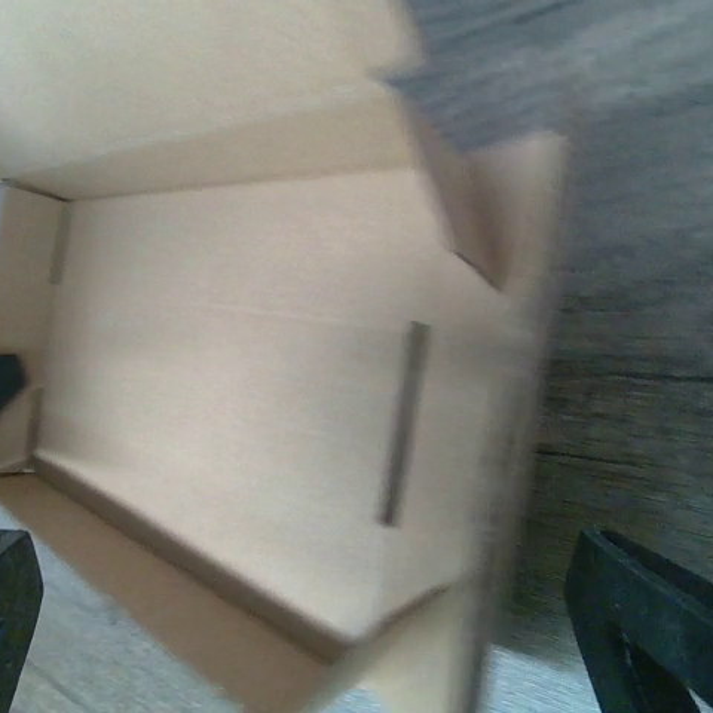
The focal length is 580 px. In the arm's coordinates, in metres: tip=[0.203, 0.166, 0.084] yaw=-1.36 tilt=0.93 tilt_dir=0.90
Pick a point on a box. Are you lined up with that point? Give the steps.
Box: pixel (272, 303)
Where the gripper would land if lowered vertically: (485, 541)
Error right in the picture: about -0.069 m
Error up in the picture: about 0.076 m
Picture right, in the arm's axes = (cos(yaw), sin(yaw)) = (cos(-1.36), sin(-1.36)) = (0.209, -0.978)
Picture up, in the arm's axes = (-sin(yaw), cos(yaw)) = (0.978, 0.209)
Move = error right * picture right + error up * picture up = -0.069 * (0.209, -0.978) + 0.076 * (0.978, 0.209) = (0.060, 0.083) m
New position = tip + move = (0.203, 0.166) + (0.060, 0.083) = (0.263, 0.249) m
Distance to move = sqrt(0.060^2 + 0.083^2) = 0.102 m
Lined up (within 0.02 m)? 0.102 >= 0.02, so no
